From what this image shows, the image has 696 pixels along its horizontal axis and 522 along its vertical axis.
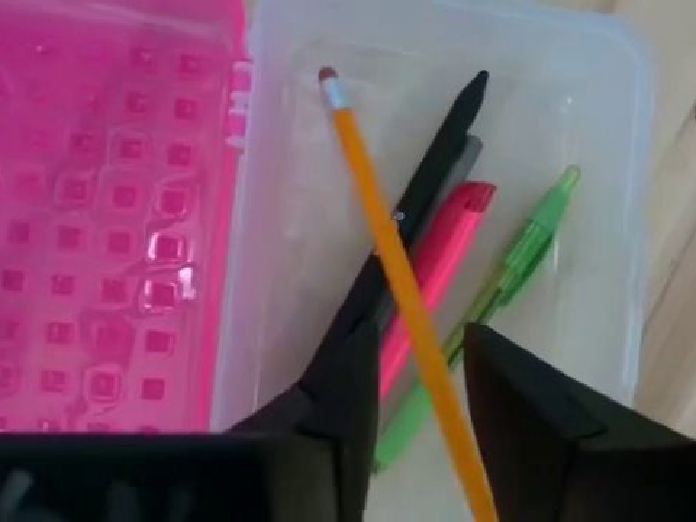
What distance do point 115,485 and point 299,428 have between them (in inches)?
1.08

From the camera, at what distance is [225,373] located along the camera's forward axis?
147 millimetres

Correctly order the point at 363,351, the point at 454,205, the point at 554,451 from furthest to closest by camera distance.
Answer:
the point at 454,205 > the point at 363,351 > the point at 554,451

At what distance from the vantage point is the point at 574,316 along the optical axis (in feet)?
0.601

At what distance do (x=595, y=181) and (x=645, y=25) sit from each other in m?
0.072

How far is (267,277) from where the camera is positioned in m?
0.171

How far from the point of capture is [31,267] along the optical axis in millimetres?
173

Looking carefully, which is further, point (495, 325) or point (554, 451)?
point (495, 325)

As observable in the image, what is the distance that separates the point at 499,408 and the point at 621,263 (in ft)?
0.454

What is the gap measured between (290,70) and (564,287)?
0.132m

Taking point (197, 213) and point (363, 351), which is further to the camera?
point (197, 213)

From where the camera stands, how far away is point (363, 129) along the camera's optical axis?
0.581 feet

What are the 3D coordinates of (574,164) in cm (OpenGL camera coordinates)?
(9.0, 3.8, -18.0)

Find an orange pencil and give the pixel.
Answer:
(393,276)

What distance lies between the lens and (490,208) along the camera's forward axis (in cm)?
17.9

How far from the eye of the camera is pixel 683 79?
0.188 meters

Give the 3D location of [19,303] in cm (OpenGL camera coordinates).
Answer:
(-11.5, -1.5, -17.2)

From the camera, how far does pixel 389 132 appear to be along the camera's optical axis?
6.99 inches
